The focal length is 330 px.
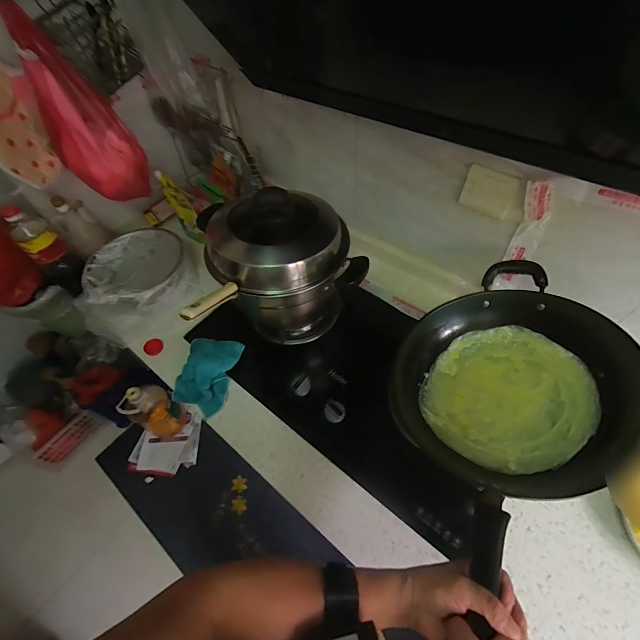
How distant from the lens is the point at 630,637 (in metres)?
0.47

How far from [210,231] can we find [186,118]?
0.49 m

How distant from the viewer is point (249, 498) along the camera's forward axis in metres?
1.34

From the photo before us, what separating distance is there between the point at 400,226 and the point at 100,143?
70.7 cm

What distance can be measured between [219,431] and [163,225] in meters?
0.72

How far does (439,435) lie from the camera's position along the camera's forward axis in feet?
1.91

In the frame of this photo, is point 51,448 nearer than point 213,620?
No

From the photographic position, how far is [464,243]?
0.72 m

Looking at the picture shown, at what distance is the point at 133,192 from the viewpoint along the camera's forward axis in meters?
0.89

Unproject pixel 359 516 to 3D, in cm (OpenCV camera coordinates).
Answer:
(6.7, 33.5, 57.9)

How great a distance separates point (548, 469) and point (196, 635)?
0.49m

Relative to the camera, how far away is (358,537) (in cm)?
56.2

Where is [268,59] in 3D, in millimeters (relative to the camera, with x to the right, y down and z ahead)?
(-142, -712, 887)

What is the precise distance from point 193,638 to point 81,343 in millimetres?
1351

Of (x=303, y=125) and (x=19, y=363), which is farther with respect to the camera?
(x=19, y=363)

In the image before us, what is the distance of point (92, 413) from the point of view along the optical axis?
1.41 metres

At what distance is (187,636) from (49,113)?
919mm

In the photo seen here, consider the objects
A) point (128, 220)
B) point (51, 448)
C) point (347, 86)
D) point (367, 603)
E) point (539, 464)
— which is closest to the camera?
point (367, 603)

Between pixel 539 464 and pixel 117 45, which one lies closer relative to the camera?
pixel 539 464

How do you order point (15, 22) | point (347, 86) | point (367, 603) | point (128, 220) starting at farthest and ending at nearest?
1. point (128, 220)
2. point (347, 86)
3. point (15, 22)
4. point (367, 603)

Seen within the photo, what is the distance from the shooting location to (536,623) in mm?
497

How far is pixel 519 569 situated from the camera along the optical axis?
1.738ft

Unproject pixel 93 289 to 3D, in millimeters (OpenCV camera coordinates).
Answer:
(-508, -70, 738)
